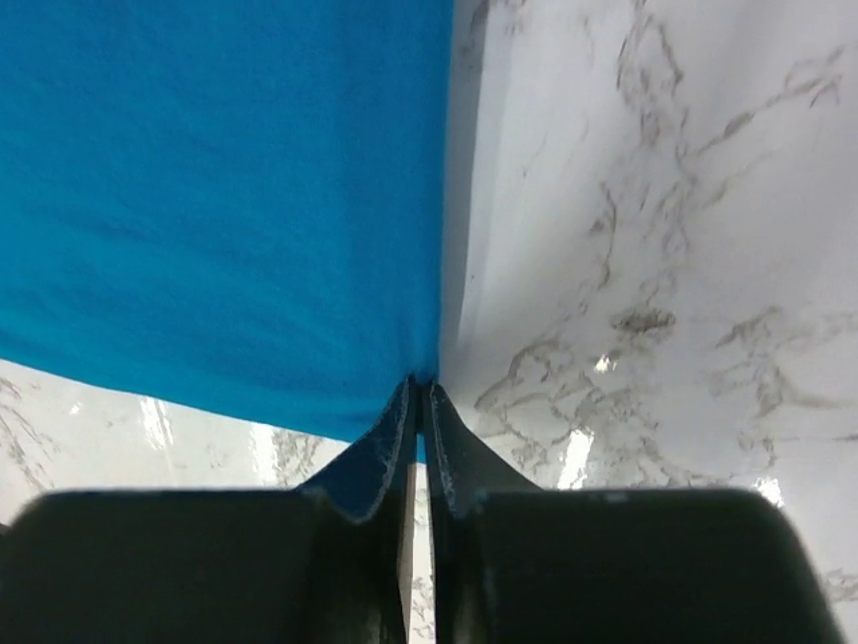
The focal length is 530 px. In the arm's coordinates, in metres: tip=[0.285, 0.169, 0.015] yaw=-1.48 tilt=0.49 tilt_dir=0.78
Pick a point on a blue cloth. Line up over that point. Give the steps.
Blue cloth: at (221, 173)
Where the gripper would land: (426, 385)
Error right in the picture ≈ -0.060 m
Error up in the picture ≈ 0.058 m
Picture right, in the arm's axes = (cos(yaw), sin(yaw)) = (cos(-1.48), sin(-1.48)) = (0.091, -0.996)
Picture up, in the arm's axes = (-sin(yaw), cos(yaw)) = (0.996, 0.091)
Move = error right · picture right + error up · picture up = -0.060 · (0.091, -0.996) + 0.058 · (0.996, 0.091) = (0.052, 0.065) m
New position = tip + move = (0.285, 0.169) + (0.052, 0.065) = (0.337, 0.234) m
Distance to move = √(0.052² + 0.065²) = 0.083 m
Lined up before the move (within 0.02 m)? 0.083 ≥ 0.02, so no
